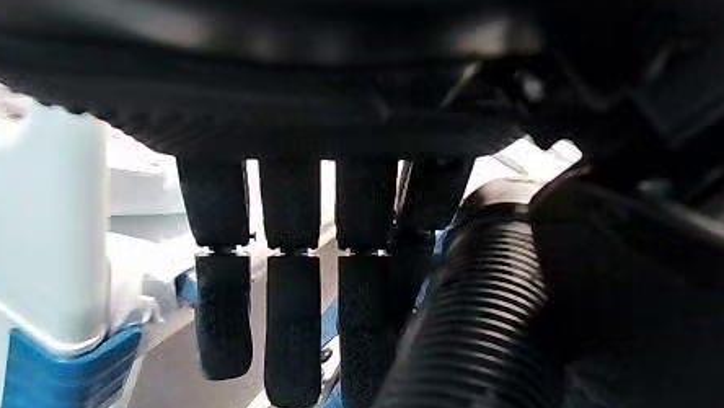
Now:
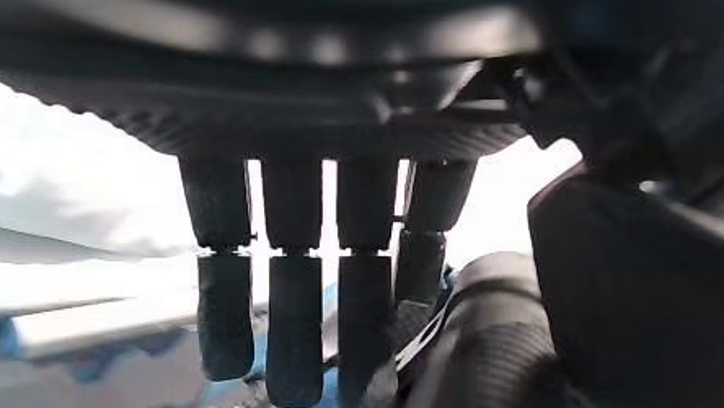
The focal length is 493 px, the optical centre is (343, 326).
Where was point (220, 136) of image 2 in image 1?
on the gripper
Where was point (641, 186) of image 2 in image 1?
on the gripper
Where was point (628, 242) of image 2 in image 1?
on the gripper
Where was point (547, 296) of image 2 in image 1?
on the gripper
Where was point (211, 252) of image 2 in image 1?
on the gripper
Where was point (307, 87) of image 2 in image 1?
on the gripper
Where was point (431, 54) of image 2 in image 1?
on the gripper
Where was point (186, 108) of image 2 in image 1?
on the gripper
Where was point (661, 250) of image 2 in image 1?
on the gripper
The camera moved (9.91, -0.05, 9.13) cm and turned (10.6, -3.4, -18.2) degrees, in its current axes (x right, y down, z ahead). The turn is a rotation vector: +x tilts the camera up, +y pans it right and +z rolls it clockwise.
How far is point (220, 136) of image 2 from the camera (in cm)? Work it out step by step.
Same point in image 1: it moves with the camera, so can't triangulate
Depth by eye ~ 6.8 cm
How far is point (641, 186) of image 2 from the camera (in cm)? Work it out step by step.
Same point in image 1: it moves with the camera, so can't triangulate
Depth by eye ~ 5.0 cm
